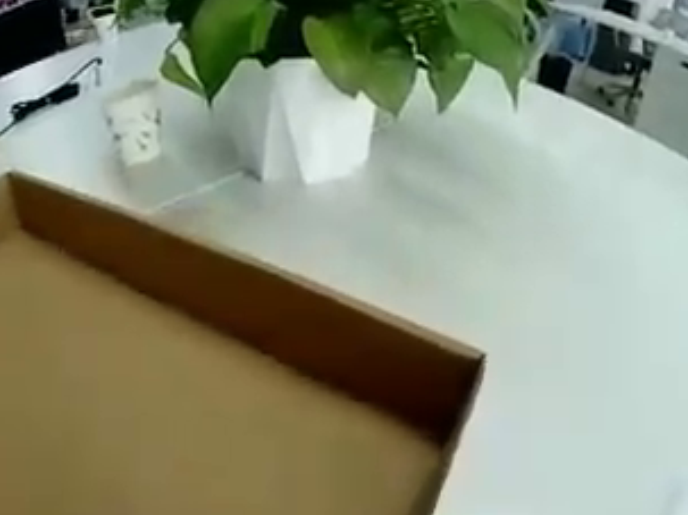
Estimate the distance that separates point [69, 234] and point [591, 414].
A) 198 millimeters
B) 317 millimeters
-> B)
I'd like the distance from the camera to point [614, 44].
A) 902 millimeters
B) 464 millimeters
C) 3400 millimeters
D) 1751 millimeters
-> C)
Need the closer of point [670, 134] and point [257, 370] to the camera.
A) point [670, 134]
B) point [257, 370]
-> B)
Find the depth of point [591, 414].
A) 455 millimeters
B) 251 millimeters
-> B)
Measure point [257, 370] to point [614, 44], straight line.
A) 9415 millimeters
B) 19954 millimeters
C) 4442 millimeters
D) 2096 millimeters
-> C)
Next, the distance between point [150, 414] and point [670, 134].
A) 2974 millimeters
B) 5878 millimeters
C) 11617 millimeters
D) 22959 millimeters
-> A)
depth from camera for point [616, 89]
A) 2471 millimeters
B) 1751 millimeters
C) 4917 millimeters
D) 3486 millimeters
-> D)
